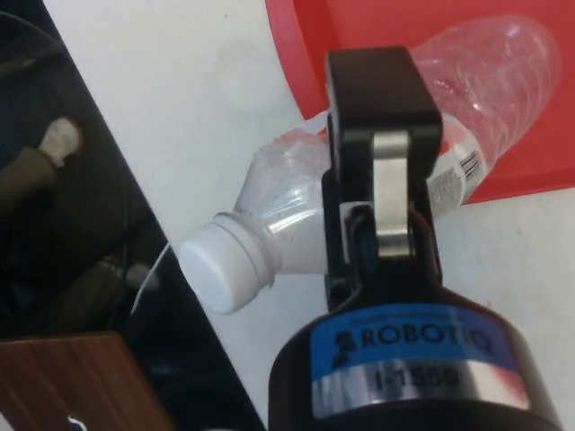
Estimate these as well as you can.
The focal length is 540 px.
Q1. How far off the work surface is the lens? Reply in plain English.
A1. The lens's height over the work surface is 38.4 cm.

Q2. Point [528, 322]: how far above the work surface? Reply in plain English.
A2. Point [528, 322] is 0.0 cm above the work surface.

